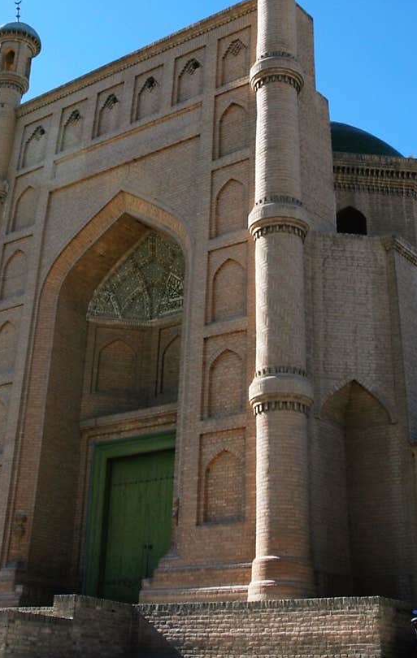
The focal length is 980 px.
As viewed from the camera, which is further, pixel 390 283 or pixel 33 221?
pixel 33 221

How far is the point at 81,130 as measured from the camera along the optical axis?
15.9 metres

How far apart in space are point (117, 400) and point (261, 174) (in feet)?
15.0

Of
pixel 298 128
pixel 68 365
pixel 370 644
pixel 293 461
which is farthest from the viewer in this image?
pixel 68 365

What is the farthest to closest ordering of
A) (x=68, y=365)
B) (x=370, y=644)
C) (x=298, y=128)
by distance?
(x=68, y=365) > (x=298, y=128) > (x=370, y=644)

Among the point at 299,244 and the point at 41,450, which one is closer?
the point at 299,244

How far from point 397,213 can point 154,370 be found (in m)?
4.56

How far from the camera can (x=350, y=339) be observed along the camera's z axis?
38.7 feet

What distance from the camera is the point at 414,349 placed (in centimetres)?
1209

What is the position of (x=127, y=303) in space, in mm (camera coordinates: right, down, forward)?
(-1280, -405, 15501)

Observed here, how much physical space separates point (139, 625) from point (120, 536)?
142 inches

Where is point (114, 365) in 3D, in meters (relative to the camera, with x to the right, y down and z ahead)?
(-1.45, 0.55, 15.21)

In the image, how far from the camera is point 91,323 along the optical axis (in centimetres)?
1536

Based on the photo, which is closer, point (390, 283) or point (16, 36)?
point (390, 283)

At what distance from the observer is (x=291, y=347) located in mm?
11206

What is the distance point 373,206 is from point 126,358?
4.58 m

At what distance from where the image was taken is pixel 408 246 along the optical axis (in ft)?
40.8

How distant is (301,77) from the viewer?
12.8 meters

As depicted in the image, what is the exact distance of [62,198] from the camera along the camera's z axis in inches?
612

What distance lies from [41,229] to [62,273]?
93cm

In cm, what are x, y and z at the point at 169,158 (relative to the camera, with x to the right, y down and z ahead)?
(-57, -249, 1421)

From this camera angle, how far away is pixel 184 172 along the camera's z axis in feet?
45.5

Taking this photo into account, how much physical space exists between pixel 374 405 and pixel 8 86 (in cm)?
937
